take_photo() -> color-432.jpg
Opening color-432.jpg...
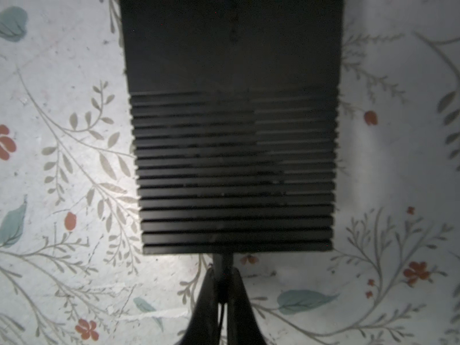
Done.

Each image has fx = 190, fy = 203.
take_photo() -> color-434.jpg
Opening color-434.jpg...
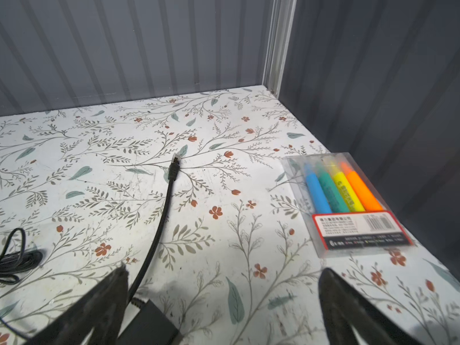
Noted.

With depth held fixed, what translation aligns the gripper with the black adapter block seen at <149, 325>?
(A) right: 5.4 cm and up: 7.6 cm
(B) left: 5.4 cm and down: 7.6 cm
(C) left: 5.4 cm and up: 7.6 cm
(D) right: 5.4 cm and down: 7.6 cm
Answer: (B) left: 5.4 cm and down: 7.6 cm
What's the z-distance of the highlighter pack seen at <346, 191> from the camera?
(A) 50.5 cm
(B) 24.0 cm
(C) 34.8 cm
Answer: (B) 24.0 cm
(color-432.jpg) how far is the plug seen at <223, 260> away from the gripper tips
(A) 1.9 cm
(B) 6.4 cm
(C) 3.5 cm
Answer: (A) 1.9 cm
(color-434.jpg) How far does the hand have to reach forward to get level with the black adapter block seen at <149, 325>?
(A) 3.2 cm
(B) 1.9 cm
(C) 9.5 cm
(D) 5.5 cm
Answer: (B) 1.9 cm
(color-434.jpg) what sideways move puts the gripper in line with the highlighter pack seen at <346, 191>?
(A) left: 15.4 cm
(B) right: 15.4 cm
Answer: (B) right: 15.4 cm
